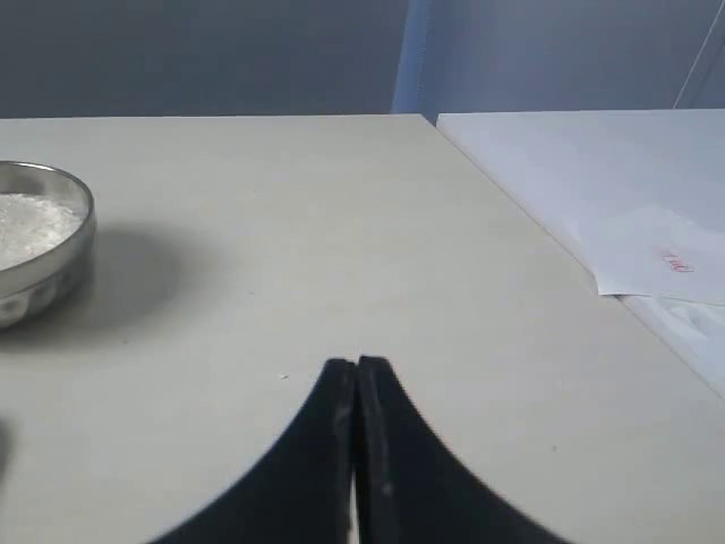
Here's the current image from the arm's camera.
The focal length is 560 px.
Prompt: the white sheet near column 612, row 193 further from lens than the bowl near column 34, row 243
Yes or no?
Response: Yes.

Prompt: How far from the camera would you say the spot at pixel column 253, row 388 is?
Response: About 338 mm.

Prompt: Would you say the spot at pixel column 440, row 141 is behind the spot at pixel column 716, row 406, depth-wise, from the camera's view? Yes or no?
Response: Yes.

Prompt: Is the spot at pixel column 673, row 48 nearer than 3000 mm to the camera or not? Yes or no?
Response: Yes.

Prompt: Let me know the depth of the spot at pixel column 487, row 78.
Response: About 1109 mm.

